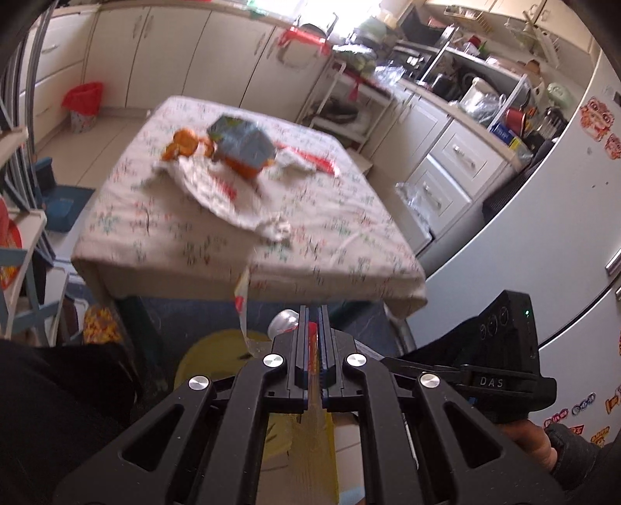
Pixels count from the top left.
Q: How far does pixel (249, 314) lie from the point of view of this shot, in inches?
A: 26.2 in from the camera.
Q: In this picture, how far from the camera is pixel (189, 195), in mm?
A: Roughly 268 mm from the viewpoint.
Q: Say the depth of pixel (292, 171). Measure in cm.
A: Looks like 42.5 cm.
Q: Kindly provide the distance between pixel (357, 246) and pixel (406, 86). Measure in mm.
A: Best guess: 1202 mm.
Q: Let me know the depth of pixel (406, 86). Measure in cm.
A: Roughly 100.1 cm.
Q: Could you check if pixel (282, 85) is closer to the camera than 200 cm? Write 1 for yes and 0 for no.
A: 1
